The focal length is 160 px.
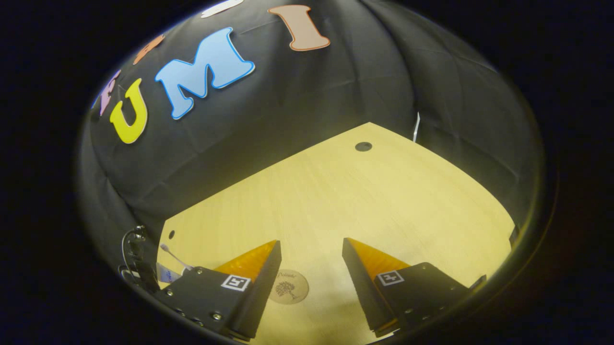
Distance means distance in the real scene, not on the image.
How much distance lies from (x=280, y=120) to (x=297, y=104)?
0.080 m

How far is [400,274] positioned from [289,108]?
0.535 m

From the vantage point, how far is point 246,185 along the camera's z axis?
55.4 centimetres

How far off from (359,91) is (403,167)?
0.365 metres

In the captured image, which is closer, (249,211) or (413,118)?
(249,211)

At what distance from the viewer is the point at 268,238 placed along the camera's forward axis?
1.108 feet

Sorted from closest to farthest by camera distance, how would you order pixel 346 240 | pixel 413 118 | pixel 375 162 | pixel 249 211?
pixel 346 240 → pixel 375 162 → pixel 249 211 → pixel 413 118

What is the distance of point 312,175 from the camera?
45.0 centimetres

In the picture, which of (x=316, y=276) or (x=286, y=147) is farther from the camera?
(x=286, y=147)

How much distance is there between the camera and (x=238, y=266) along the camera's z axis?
93 mm

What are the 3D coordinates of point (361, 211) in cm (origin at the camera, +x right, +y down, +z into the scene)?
(11.7, 5.2, 29.9)

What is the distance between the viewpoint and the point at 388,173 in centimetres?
34.0

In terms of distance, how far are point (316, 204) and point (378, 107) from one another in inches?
19.73

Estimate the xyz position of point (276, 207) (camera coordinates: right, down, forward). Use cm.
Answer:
(-6.8, 5.7, 40.6)

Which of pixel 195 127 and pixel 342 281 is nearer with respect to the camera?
pixel 342 281

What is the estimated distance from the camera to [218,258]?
0.339 m

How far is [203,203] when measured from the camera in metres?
0.593

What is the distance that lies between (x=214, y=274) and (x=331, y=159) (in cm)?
45.0

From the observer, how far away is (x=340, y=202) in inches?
13.30

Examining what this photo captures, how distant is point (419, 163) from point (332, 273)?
1.146ft

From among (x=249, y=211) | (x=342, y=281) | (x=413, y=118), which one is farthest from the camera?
(x=413, y=118)

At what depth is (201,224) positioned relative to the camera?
480 millimetres

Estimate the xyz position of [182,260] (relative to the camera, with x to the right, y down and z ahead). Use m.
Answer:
(-0.419, 0.287, 0.367)
